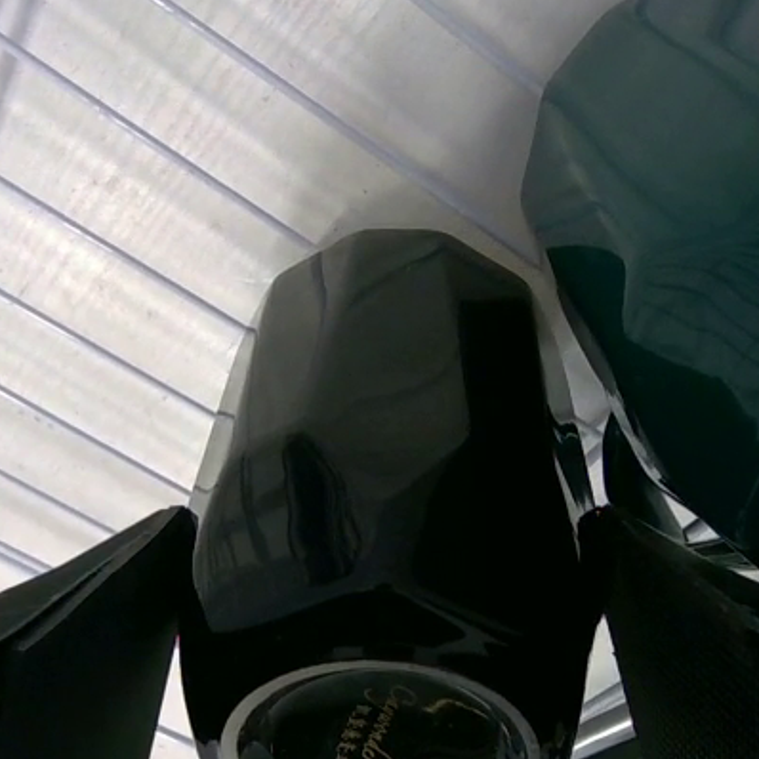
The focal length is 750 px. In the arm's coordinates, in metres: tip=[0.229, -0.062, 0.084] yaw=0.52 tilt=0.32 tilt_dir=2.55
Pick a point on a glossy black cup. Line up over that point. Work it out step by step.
Glossy black cup: pixel (389, 620)
Going straight down, the gripper lands at: (387, 498)
Error right in the image: about 0.008 m
Error up in the image: about 0.017 m (measured parallel to the ground, though from here the point appears below the landing spot)
Image right, in the arm's axes = (cos(yaw), sin(yaw)) = (cos(0.52), sin(0.52)) = (0.868, 0.497)
Image up, in the arm's axes = (-sin(yaw), cos(yaw)) = (-0.497, 0.868)
Move = error right * image right + error up * image up = 0.008 * (0.868, 0.497) + 0.017 * (-0.497, 0.868) = (-0.002, 0.019) m
Target = tip + move = (0.229, -0.062) + (-0.002, 0.019) = (0.227, -0.043) m
Length of the move = sqrt((-0.002)^2 + 0.019^2) = 0.019 m
Lined up already (within 0.02 m)? 0.019 < 0.02, so yes
